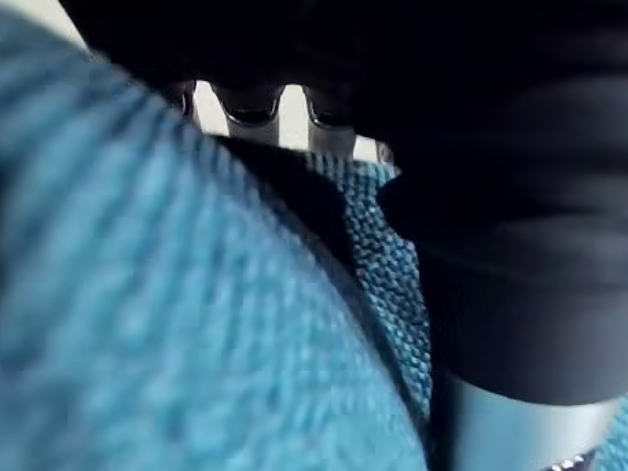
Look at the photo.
Query: The spot at x=537, y=283 and the blue fabric at x=98, y=383: which one is nearer to the camera?
Result: the blue fabric at x=98, y=383
Query: How far does the spot at x=259, y=290 lie from the point of view of this shot?
Result: 0.066 meters
Query: For this image, is the spot at x=125, y=356 less than 0.12 meters away from the camera? Answer yes or no.
Result: yes
Query: Please tell me the depth of the spot at x=483, y=451 as seen from the camera.
Result: 0.091 meters
